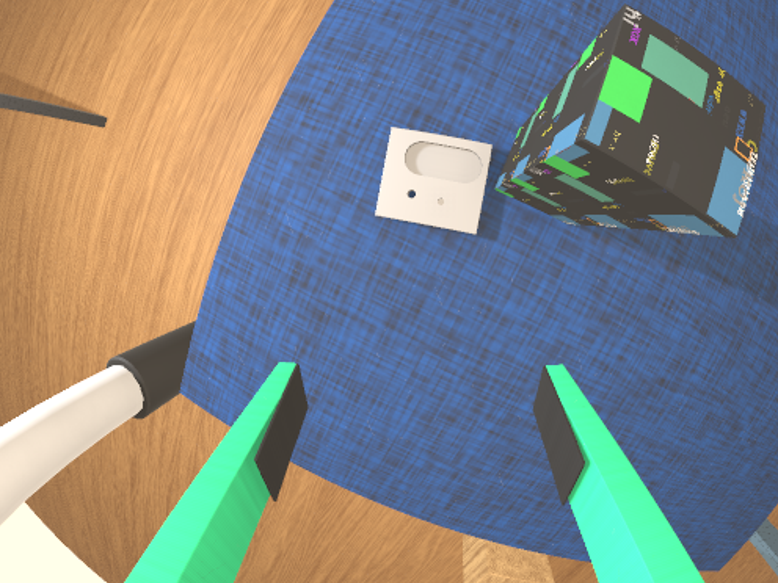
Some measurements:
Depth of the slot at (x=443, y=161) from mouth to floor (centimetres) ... 0.6
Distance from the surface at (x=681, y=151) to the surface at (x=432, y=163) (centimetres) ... 23.5
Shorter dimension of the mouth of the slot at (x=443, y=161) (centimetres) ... 3.0
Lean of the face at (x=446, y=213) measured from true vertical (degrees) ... 89
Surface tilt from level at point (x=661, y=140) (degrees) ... 0
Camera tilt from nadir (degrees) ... 14
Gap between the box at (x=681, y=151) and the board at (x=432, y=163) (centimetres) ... 0.9
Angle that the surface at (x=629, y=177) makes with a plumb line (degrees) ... 0
